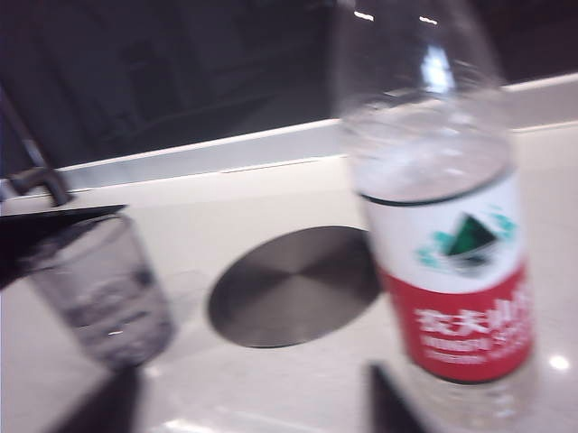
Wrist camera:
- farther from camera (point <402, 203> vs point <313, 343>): point <313, 343>
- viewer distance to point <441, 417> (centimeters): 21
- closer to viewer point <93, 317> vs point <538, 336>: point <538, 336>
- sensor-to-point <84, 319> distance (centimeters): 29
